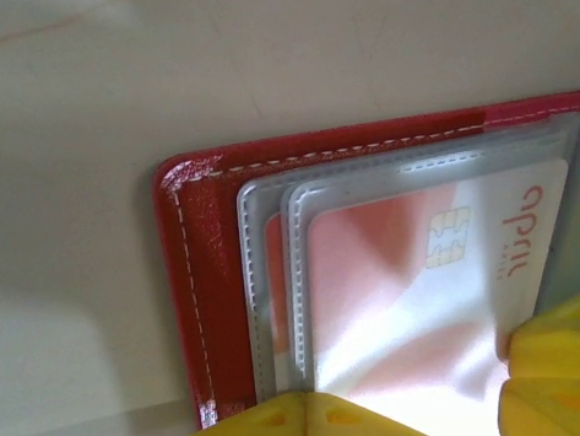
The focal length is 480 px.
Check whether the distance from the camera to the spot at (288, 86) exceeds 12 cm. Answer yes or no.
no
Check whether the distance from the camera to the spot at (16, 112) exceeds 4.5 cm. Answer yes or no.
yes
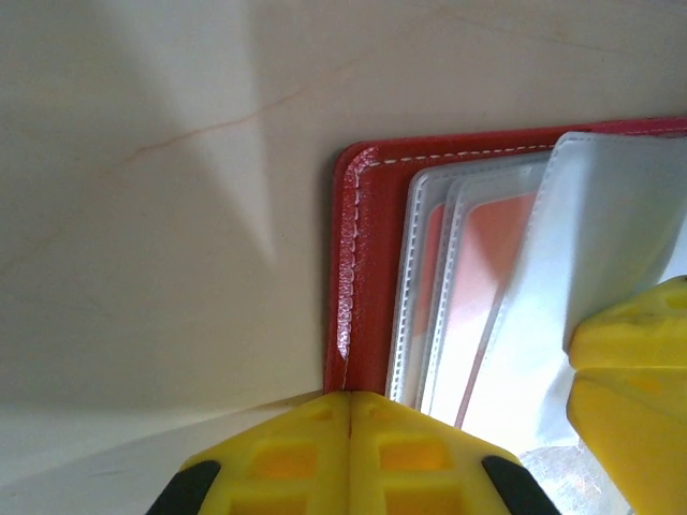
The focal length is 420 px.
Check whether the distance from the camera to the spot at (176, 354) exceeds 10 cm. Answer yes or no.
no
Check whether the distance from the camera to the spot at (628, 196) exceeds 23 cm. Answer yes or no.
no
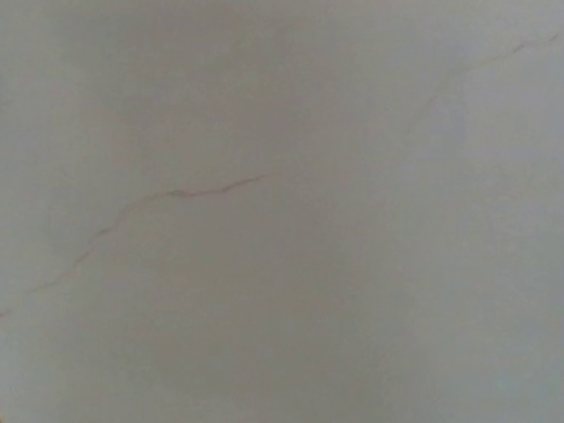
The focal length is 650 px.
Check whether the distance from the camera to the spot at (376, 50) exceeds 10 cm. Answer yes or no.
yes
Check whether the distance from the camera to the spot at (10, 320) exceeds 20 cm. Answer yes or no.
yes
